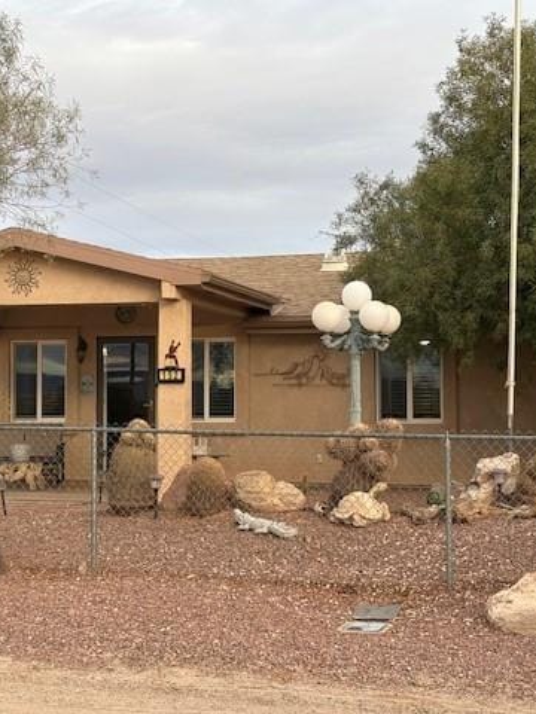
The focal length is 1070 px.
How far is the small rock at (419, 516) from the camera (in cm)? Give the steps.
Endpoints: (400, 513), (443, 511)
Actual size: about 42.1 cm
Size in the image = sqrt((443 - 400)^2 + (513 - 511)^2) = 43 px
Distance = focal length * actual size / size in the image = 1070 * 42.1 / 43 = 1047.6 cm
